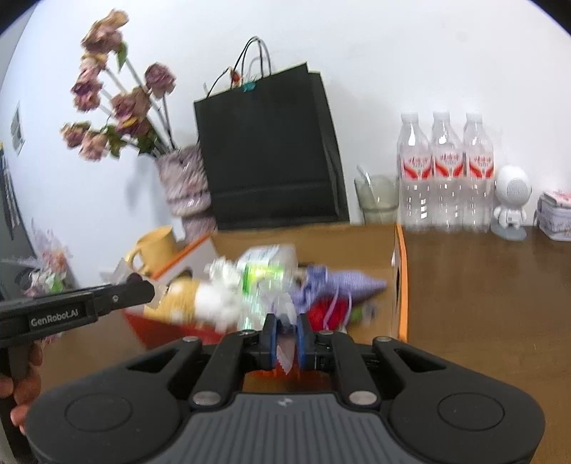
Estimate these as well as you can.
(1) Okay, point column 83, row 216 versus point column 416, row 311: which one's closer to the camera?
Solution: point column 416, row 311
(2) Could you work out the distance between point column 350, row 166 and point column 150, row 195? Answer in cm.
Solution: 60.2
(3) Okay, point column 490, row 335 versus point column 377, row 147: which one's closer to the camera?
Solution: point column 490, row 335
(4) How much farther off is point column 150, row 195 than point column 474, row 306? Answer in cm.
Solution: 47.6
